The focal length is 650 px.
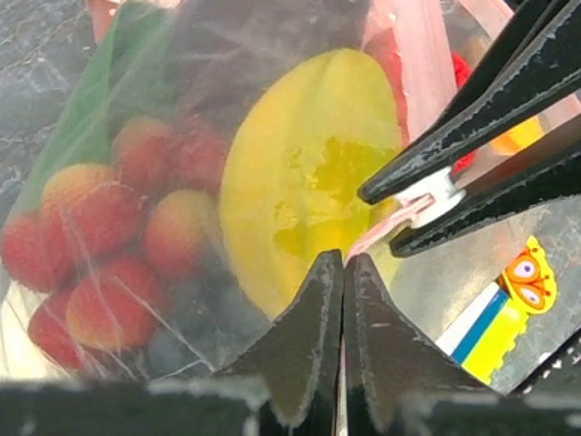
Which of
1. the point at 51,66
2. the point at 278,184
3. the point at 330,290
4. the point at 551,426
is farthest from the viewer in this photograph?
the point at 51,66

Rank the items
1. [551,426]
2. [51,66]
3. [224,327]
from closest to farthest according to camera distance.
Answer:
[551,426]
[224,327]
[51,66]

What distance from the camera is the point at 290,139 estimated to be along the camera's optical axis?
0.193 metres

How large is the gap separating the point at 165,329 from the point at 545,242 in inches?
14.17

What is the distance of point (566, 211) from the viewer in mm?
508

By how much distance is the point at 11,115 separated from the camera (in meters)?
0.423

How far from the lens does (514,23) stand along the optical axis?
0.558ft

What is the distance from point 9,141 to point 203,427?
42.4 cm

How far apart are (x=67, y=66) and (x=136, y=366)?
27.1 cm

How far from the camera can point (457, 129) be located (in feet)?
0.459

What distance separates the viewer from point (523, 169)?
13.7 centimetres

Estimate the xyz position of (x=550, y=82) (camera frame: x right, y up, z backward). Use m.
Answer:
(0.053, 0.028, -0.127)

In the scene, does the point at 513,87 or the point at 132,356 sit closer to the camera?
the point at 513,87

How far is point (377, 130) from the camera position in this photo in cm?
18.0

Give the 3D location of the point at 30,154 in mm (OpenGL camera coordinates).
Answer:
(-161, 40, -418)

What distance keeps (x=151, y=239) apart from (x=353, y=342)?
0.489 ft

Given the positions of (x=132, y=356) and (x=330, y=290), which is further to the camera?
(x=132, y=356)

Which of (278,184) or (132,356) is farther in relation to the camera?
(132,356)

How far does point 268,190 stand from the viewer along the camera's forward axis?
0.636 feet

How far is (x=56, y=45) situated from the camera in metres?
0.445

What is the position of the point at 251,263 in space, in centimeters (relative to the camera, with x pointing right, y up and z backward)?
(-1.1, -1.3, -19.7)

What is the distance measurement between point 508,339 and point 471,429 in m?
0.425
